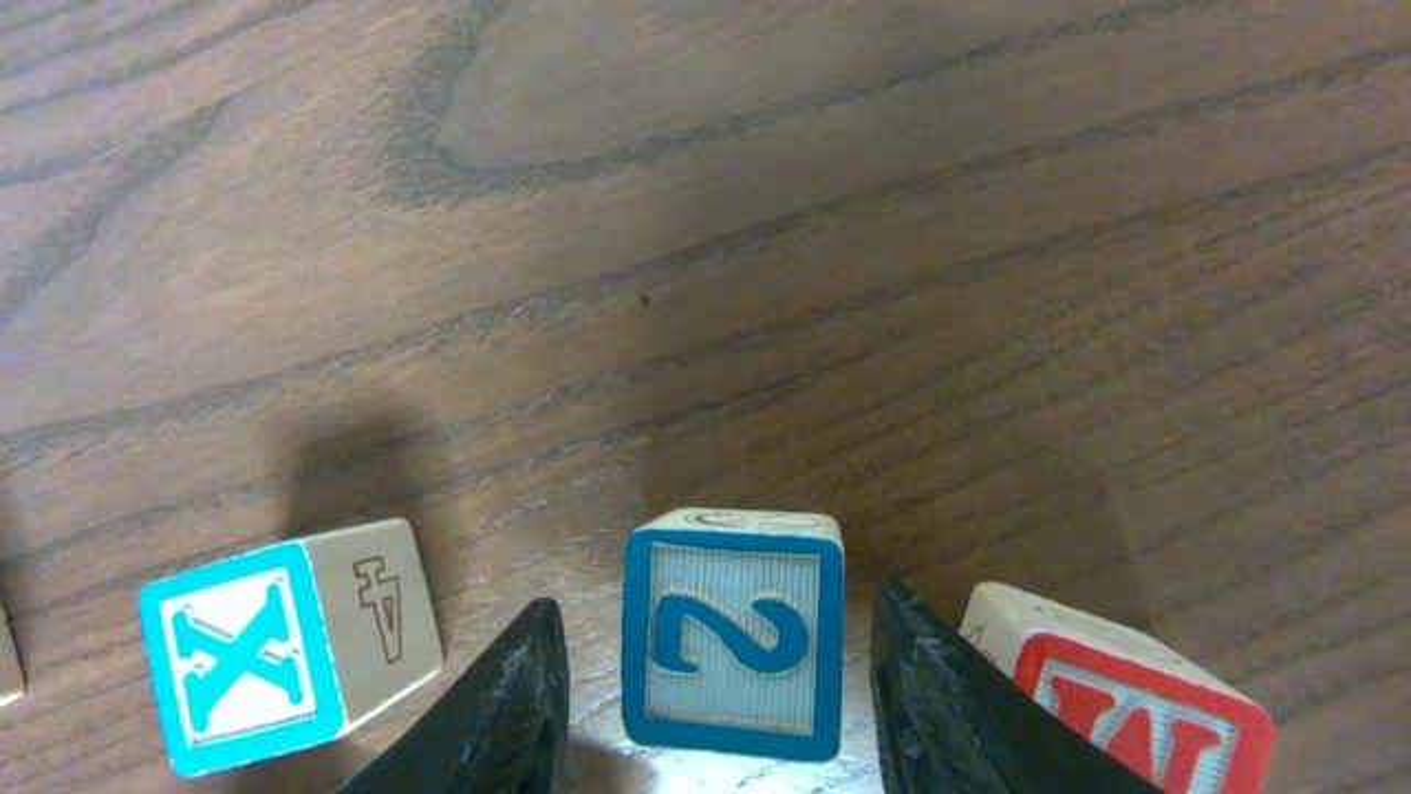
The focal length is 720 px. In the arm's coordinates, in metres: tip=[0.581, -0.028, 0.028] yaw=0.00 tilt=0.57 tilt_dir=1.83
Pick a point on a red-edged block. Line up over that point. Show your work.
Red-edged block: pixel (1129, 693)
Going straight down, the gripper lands at: (698, 655)
Gap right in the image ≈ 0.054 m
Gap up in the image ≈ -0.003 m
Image right, in the arm's axes = (cos(yaw), sin(yaw)) = (cos(0.00), sin(0.00)) = (1.000, 0.000)
Image up, in the arm's axes = (-sin(yaw), cos(yaw)) = (0.000, 1.000)
Move = gap right * image right + gap up * image up = 0.054 * (1.000, 0.000) + (-0.003) * (0.000, 1.000) = (0.054, -0.003) m
Target = tip + move = (0.581, -0.028) + (0.054, -0.003) = (0.635, -0.031) m
Length of the move = sqrt(0.054^2 + (-0.003)^2) = 0.054 m
Lined up to begin with (within 0.02 m)? 0.054 >= 0.02, so no
